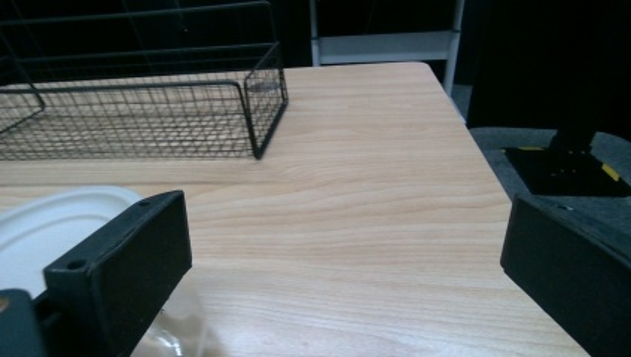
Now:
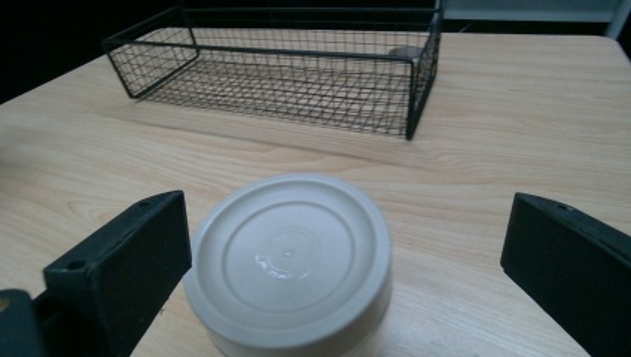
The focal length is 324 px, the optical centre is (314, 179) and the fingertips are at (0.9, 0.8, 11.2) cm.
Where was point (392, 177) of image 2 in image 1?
[238, 195]
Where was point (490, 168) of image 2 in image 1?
[328, 172]
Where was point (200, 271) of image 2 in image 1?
out of view
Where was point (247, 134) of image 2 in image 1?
[92, 179]
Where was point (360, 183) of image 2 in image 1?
[208, 206]
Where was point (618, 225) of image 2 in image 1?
[427, 199]
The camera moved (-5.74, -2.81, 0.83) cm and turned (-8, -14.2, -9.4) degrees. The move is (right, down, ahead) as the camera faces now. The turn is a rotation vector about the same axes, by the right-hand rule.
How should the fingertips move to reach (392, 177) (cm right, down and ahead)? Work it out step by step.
Same point in image 1: (238, 195)
Lens distortion: small
With the camera's turn undone = (238, 195) rotated by (8, 14.2, 9.4) degrees = (321, 144)
Parallax in x = 321 - 392 = -71 px
Pixels from centre = 321 - 314 = 7 px
Depth = (focal length · move right - pixels from centre · move ahead) / parallax = (324 · (-5.74) - 7 · 0.83) / (-71) = (-1859.76 - 5.81) / (-71) = -1865.57 / (-71) = 26.3 cm
Right of the camera = (x - centre x) · depth / focal length = (392 - 314) · 26.3 / 324 = 6.3 cm
Down from the camera = (y - centre y) · depth / focal length = (177 - 179) · 26.3 / 324 = -0.2 cm
Offset = (right, down, depth) - fingertips = (6.3, -0.2, 26.3) - (0.9, 0.8, 11.2) = (5.4, -1.0, 15.1) cm
Between the fingers? no
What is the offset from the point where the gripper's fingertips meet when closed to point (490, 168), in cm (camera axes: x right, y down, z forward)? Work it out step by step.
Same point in image 1: (328, 172)
Lens distortion: small
With the camera's turn undone = (328, 172) rotated by (8, 14.2, 9.4) degrees = (416, 134)
Parallax in x = 416 - 490 = -74 px
Pixels from centre = 416 - 314 = 102 px
Depth = (focal length · move right - pixels from centre · move ahead) / parallax = (324 · (-5.74) - 102 · 0.83) / (-74) = (-1859.76 - 84.66) / (-74) = -1944.42 / (-74) = 26.3 cm
Right of the camera ≈ 14.5 cm
Down from the camera ≈ -0.9 cm
Offset = (right, down, depth) - fingertips = (14.5, -0.9, 26.3) - (0.9, 0.8, 11.2) = (13.6, -1.7, 15.1) cm
Between the fingers? no
